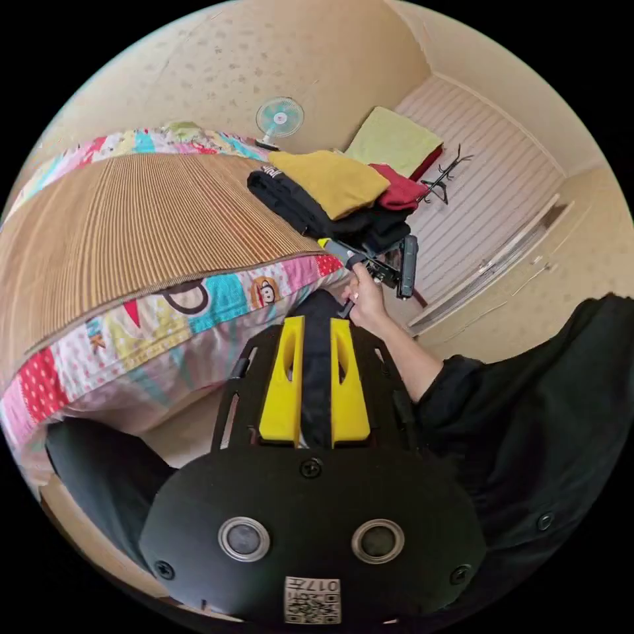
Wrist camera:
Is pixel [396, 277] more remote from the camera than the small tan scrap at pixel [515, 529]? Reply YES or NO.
can't see any small tan scrap
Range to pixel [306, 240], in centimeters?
39.2
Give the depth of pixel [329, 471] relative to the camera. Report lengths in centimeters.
4.5
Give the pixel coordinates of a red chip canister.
not in the image
